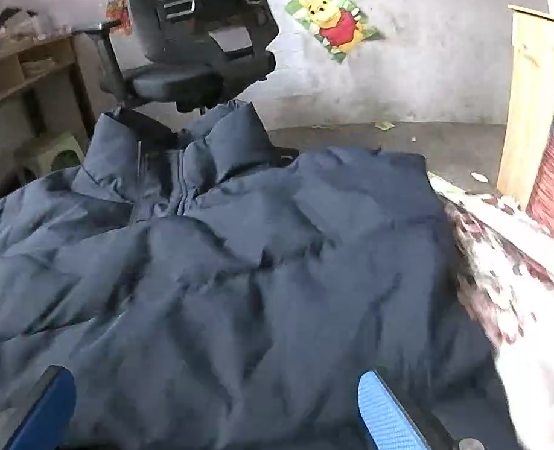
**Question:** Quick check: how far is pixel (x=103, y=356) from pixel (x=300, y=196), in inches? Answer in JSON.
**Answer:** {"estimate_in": 7.2}

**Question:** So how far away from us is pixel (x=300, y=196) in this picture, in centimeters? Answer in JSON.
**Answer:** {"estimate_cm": 28.7}

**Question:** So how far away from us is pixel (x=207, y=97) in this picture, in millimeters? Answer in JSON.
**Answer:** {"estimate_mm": 962}

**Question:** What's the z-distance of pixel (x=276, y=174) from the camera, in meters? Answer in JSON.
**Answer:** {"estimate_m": 0.353}

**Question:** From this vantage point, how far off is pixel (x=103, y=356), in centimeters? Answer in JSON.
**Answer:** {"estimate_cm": 17.9}

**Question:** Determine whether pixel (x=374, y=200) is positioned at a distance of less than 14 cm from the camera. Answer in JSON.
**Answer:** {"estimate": false}

